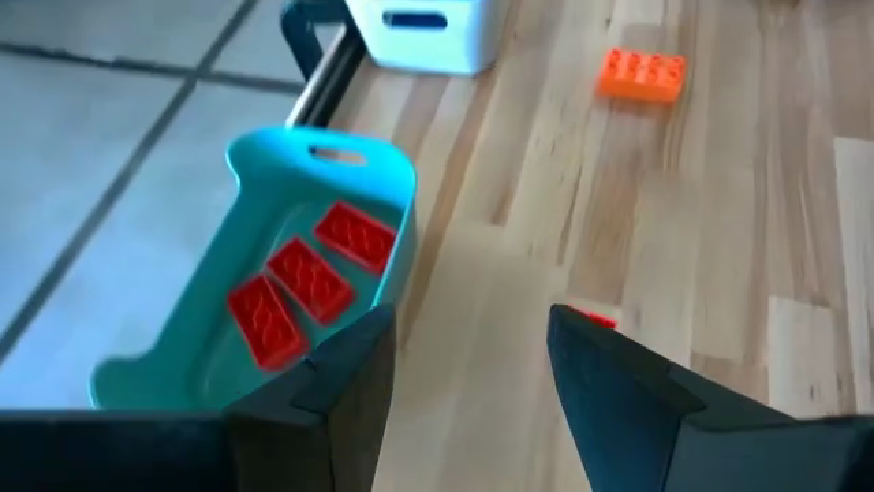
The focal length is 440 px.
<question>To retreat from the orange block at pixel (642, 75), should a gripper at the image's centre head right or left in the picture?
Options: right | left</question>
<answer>left</answer>
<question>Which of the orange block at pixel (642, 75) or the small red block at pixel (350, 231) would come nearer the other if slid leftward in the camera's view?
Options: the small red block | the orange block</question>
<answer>the orange block</answer>
